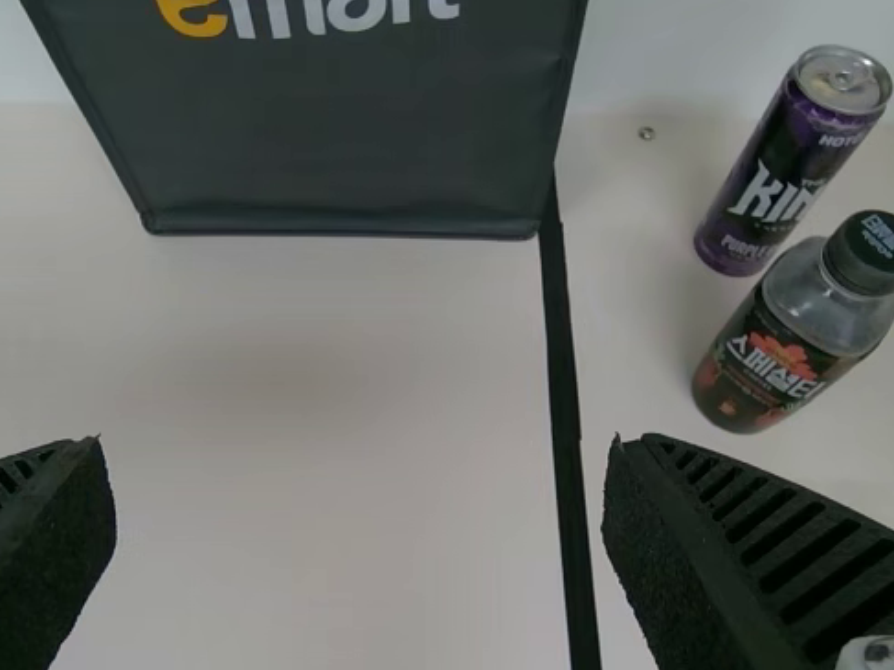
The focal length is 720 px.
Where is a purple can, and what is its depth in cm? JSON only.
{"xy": [832, 98], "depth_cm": 39.7}
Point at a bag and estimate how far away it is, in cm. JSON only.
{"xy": [252, 100], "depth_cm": 40.9}
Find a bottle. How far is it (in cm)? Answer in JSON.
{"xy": [826, 300], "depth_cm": 35.6}
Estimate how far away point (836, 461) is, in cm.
46.8
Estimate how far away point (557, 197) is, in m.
0.554
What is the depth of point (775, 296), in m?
0.375
